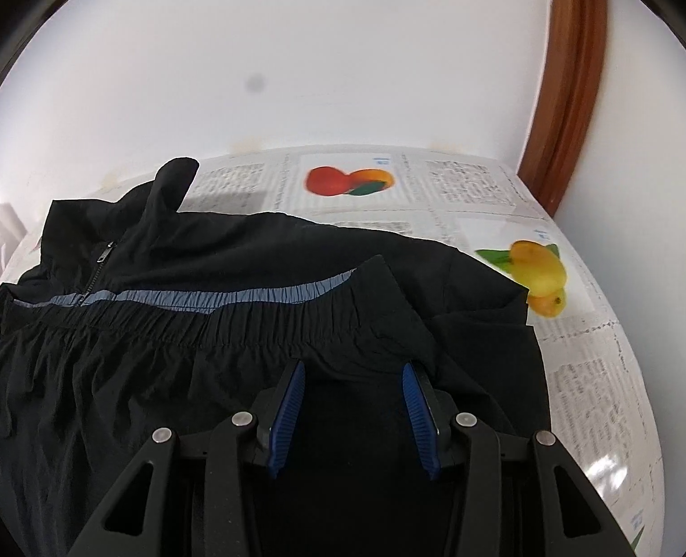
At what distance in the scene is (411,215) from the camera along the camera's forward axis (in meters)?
0.207

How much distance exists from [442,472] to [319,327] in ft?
0.292

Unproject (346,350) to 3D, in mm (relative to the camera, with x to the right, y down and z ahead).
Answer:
(2, 33, 124)

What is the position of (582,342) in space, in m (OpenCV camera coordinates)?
(0.155, 0.038, 0.126)

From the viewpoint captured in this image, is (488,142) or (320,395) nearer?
(320,395)

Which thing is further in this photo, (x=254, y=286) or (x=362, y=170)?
(x=362, y=170)

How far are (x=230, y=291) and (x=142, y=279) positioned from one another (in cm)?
7.0

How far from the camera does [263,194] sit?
0.232 metres

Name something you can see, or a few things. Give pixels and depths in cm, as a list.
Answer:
- gathered elastic hem (240, 323): 13.4 cm
- desk (482, 189): 24.5 cm

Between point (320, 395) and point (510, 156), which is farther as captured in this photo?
point (510, 156)

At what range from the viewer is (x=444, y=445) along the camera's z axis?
64mm

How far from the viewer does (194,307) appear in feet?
0.466

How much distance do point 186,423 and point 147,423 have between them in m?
0.024

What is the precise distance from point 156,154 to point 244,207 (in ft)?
0.616

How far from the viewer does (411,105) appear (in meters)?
0.255

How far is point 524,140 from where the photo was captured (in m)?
0.277

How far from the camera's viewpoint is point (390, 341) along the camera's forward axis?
12.3cm

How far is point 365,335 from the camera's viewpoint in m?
0.128
